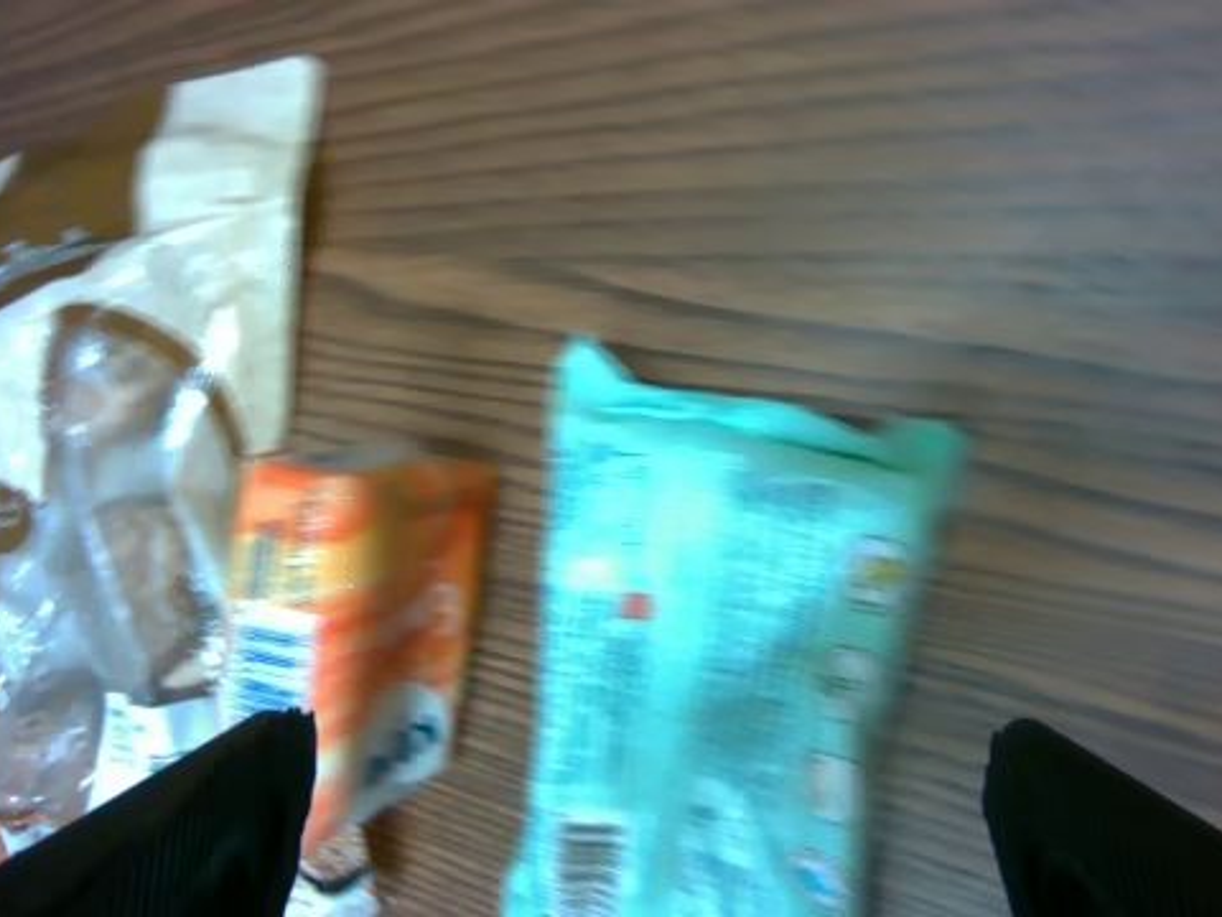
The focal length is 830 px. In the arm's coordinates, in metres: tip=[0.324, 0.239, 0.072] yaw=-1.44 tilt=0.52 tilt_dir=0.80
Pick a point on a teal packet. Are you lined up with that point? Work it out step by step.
Teal packet: at (744, 513)
Going straight down, the gripper lands at: (759, 644)
Offset right in the image ≈ -0.002 m
Offset up in the image ≈ 0.023 m
Image right, in the arm's axes = (cos(yaw), sin(yaw)) = (cos(-1.44), sin(-1.44)) = (0.130, -0.991)
Image up, in the arm's axes = (-sin(yaw), cos(yaw)) = (0.991, 0.130)
Move = offset right · image right + offset up · image up = -0.002 · (0.130, -0.991) + 0.023 · (0.991, 0.130) = (0.023, 0.005) m
New position = tip + move = (0.324, 0.239) + (0.023, 0.005) = (0.347, 0.244) m
Distance to move = √(0.023² + 0.005²) = 0.024 m
Lined up (within 0.02 m)? 0.024 ≥ 0.02, so no
